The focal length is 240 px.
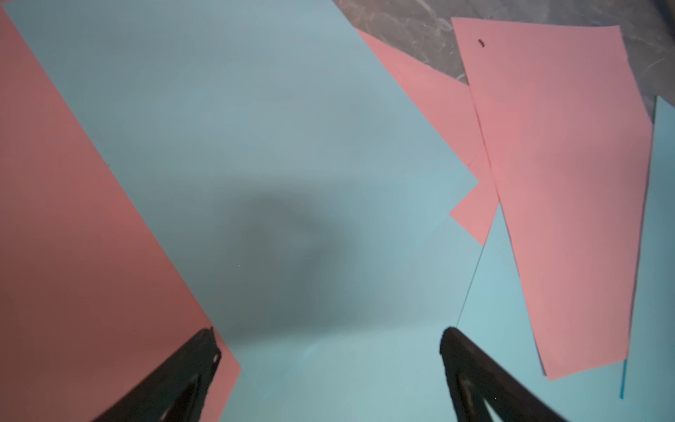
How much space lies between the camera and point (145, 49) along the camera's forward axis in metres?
0.17

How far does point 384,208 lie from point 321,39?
14.3 cm

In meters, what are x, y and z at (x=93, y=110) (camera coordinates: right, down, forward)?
(-0.156, -0.060, 0.155)

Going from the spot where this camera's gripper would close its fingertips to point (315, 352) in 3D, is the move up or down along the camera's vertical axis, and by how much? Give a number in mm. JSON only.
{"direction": "down", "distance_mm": 33}

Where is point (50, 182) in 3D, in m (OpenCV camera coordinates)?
(-0.168, -0.014, 0.142)

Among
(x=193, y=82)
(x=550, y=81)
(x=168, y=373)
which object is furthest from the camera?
(x=550, y=81)

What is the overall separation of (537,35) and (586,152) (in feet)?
0.41

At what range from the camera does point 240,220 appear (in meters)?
0.15

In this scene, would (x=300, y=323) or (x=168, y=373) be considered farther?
(x=300, y=323)

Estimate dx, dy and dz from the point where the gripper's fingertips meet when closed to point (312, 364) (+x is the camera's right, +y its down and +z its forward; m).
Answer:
(-0.011, 0.039, 0.048)

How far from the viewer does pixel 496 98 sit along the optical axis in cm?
21.7

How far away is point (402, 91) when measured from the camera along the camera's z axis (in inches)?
7.91

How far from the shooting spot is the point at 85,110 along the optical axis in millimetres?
154

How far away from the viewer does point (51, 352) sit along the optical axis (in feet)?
0.41

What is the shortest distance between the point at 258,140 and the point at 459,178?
0.16m

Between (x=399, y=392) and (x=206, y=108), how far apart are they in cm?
22.0

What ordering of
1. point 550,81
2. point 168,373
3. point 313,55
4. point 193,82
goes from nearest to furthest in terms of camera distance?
point 168,373 → point 193,82 → point 313,55 → point 550,81

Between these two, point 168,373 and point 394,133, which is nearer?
point 168,373

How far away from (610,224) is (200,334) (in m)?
0.32

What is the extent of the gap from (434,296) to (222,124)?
0.616 ft

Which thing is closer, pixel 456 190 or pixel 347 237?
pixel 347 237

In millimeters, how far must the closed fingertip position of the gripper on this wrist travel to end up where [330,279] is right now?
61

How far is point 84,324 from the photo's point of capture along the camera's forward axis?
0.13 metres

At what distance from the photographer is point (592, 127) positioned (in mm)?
230

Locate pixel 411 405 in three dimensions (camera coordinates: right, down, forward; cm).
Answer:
(5.1, 11.6, 14.7)

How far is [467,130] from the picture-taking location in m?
0.20

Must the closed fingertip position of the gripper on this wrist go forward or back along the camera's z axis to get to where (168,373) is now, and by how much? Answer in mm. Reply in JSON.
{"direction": "back", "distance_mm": 26}
